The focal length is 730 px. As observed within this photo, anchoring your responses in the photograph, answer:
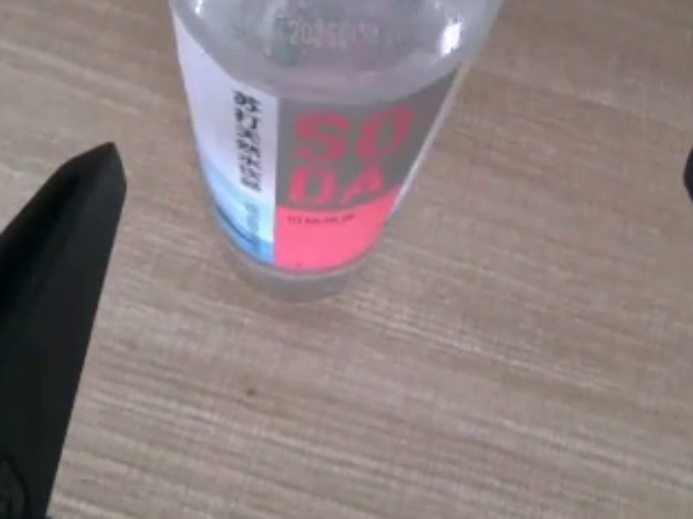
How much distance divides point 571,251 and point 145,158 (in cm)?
14.5

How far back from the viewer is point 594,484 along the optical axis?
0.719 feet

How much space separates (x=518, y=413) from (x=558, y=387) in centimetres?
1.6

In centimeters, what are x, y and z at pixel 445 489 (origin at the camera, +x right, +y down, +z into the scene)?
(2.8, 6.6, 21.4)

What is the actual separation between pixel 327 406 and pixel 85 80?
13.7cm

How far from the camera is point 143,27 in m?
0.254

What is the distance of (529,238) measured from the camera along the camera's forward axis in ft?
0.799

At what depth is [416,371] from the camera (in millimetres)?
224

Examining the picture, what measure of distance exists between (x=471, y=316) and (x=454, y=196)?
4.2 cm

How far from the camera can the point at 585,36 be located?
0.901ft

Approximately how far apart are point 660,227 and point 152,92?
182 millimetres

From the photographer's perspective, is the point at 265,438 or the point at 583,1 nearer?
the point at 265,438

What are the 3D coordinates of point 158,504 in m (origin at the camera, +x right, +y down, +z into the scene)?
(-0.051, 0.067, 0.203)

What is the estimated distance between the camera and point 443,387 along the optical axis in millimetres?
224

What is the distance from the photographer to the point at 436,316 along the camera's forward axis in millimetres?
230

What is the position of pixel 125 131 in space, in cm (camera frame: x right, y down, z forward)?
(-7.4, -4.3, 23.9)

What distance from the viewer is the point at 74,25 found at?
0.251 metres

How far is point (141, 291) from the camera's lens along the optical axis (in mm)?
223

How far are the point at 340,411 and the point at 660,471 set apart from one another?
9.8cm
